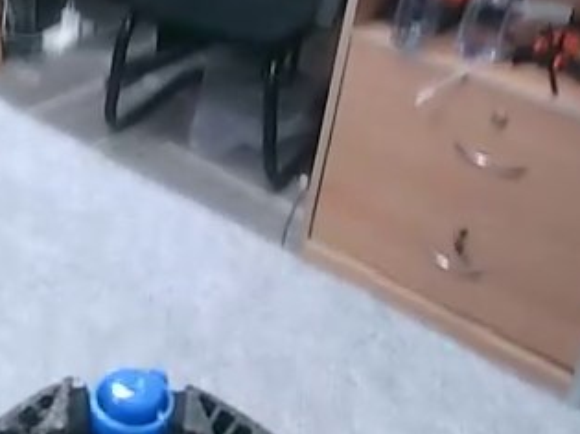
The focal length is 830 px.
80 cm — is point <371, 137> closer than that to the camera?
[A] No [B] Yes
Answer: A
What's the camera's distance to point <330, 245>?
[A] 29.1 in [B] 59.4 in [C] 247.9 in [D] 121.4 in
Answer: B
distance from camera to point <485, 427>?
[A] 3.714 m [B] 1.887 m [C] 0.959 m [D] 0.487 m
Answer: D
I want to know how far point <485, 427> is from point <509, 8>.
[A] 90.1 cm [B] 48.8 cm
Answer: A
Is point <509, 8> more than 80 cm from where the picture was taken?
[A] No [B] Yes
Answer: B
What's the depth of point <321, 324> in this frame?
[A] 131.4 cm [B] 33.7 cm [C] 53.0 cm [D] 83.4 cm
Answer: C
